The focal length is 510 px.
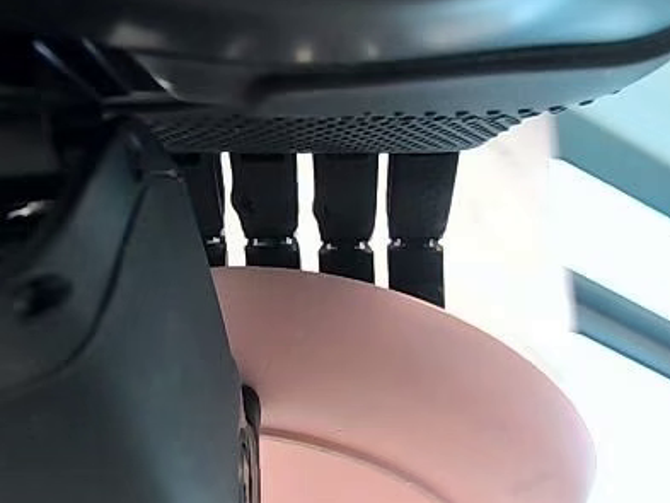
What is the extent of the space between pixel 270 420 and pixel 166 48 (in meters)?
0.091

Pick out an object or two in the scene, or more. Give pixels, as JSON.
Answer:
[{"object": "plate", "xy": [420, 479]}]

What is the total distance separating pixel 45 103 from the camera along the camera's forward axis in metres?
0.051

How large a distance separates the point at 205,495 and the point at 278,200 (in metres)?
0.079

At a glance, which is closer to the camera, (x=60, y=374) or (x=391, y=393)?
(x=60, y=374)

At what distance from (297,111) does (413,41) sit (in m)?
0.020

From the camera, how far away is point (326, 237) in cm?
14.5

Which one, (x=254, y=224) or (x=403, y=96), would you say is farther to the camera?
(x=254, y=224)

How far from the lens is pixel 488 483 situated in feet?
0.408

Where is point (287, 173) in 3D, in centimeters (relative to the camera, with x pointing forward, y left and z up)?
(12.7, 1.2, 1.9)

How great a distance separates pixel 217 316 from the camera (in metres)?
0.075

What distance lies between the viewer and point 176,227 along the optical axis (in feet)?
0.208

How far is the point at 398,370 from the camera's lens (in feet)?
0.386

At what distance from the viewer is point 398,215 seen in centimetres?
14.1

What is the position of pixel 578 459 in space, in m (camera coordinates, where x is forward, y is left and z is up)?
(0.125, -0.057, -0.049)

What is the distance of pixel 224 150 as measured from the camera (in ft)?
0.324

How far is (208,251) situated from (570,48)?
4.03 inches
